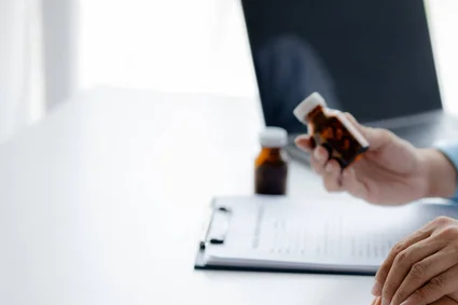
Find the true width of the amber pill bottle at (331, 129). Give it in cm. 4.1 cm wide.
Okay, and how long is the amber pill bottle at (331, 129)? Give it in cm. Around 8.1 cm long.
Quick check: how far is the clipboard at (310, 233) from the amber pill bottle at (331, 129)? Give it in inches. The distance is about 4.4 in.
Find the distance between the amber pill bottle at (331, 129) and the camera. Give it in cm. Its depth is about 139.2 cm.
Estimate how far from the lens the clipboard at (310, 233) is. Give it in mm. Close to 1360 mm.
